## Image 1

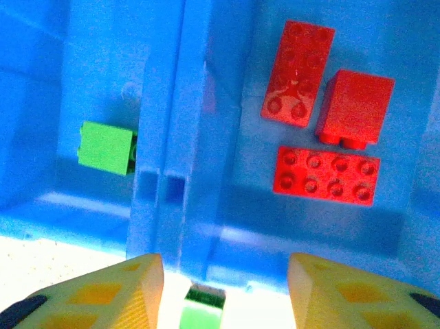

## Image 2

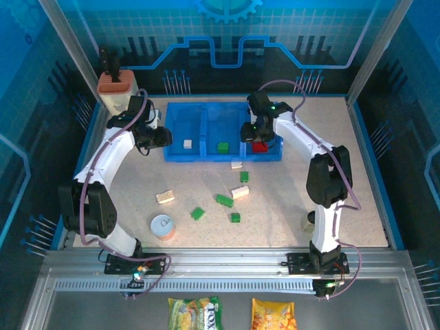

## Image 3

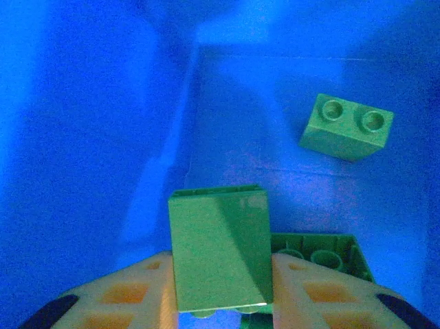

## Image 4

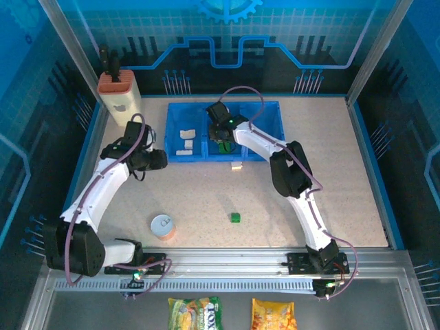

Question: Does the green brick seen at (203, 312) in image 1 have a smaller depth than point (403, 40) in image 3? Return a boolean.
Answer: false

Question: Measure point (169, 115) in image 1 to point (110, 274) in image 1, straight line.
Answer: 54 millimeters

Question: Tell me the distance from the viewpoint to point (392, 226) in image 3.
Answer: 135 millimeters

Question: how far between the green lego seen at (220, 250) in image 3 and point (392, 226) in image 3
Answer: 101 millimeters

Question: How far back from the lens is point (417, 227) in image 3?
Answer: 133 millimeters

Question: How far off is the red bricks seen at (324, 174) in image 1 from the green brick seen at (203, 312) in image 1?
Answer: 138 millimeters

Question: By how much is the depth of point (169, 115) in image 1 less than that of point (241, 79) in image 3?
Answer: 64 millimeters

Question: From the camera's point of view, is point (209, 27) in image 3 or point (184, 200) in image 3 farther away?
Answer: point (209, 27) in image 3

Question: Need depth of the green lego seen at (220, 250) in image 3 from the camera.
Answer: 84 millimeters

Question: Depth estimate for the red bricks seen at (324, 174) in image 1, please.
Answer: 173 millimeters

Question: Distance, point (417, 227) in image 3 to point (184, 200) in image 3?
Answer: 122 millimeters

